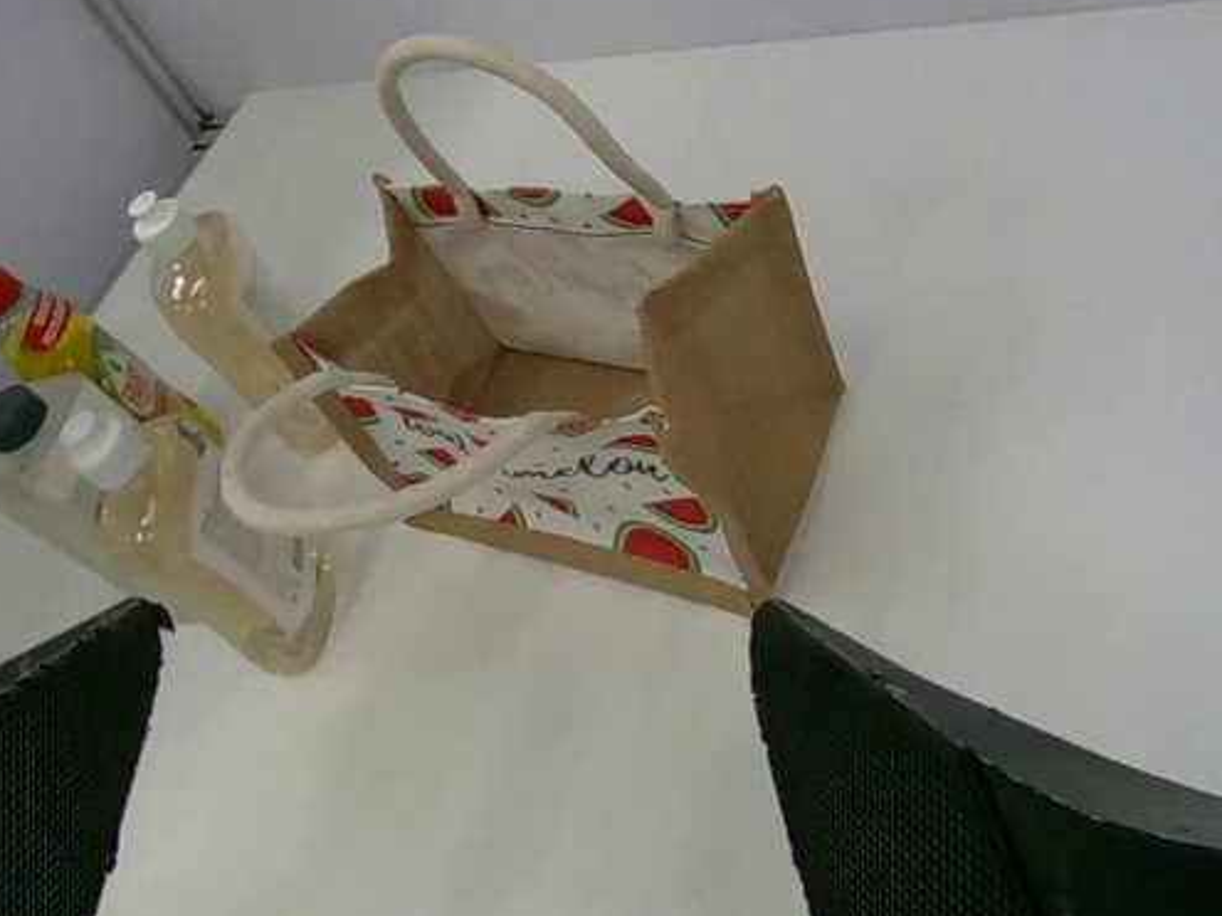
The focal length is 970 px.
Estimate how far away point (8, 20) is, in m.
0.854
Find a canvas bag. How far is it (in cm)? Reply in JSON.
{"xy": [586, 381], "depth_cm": 56.6}
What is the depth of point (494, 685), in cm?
49.6
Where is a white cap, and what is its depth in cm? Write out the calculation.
Position in the image: (104, 448)
Opposite edges: (64, 424), (136, 472)
Size in pixels = √((136 − 64)² + (472 − 424)²) = 87 px
Real size ≈ 3.8 cm
Distance from the camera = focal length × real size / size in pixels = 970 × 3.8 / 87 = 42.4 cm
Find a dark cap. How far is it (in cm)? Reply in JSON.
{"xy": [11, 423], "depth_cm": 48.2}
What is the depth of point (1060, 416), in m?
0.449
